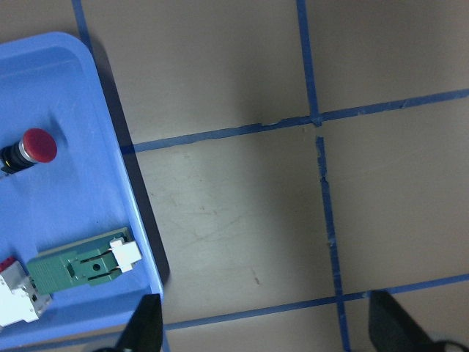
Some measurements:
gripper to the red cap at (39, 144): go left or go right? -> left
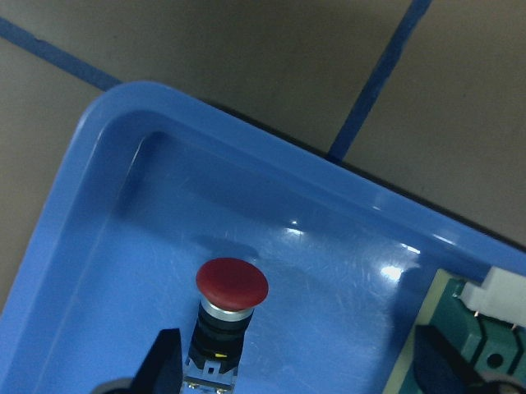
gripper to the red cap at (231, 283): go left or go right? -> left
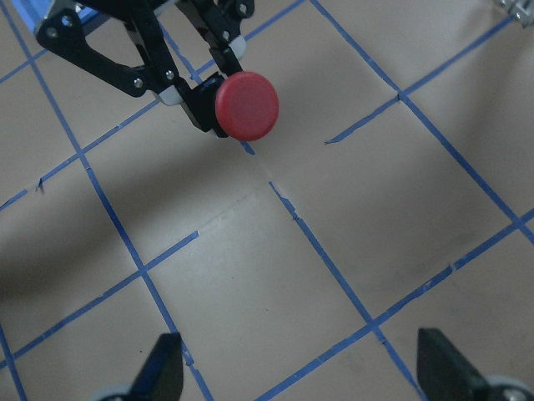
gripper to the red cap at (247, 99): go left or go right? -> left
